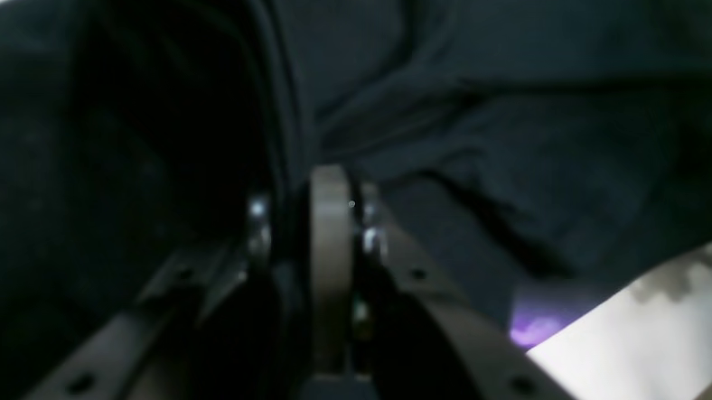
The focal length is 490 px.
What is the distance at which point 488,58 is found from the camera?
0.215 metres

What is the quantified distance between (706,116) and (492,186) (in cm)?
13.2

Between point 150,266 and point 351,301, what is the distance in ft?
0.243

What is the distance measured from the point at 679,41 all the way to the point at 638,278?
0.398 feet

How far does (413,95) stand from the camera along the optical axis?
0.197 m

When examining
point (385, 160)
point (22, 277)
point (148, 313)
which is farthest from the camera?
point (385, 160)

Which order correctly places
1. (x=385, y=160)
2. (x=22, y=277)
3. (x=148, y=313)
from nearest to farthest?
(x=148, y=313)
(x=22, y=277)
(x=385, y=160)

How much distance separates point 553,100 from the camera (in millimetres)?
230

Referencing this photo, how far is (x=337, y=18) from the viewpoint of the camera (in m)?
0.197

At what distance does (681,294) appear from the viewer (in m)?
0.255

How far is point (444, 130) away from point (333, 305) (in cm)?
12.4

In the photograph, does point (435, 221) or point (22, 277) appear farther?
point (435, 221)

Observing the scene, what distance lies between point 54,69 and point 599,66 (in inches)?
8.92

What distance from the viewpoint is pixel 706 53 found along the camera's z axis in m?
0.264

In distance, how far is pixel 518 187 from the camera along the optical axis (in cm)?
21.4

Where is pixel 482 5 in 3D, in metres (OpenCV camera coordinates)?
(0.054, -0.084, 0.219)

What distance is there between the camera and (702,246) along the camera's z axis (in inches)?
9.99

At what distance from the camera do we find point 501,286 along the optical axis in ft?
0.691

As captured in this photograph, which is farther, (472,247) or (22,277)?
(472,247)

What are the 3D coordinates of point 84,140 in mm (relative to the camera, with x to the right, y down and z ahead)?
(-81, -18, 138)

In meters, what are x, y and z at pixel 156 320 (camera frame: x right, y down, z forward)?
(-0.030, 0.018, 0.070)

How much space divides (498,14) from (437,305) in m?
0.180

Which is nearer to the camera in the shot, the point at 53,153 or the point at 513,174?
the point at 53,153
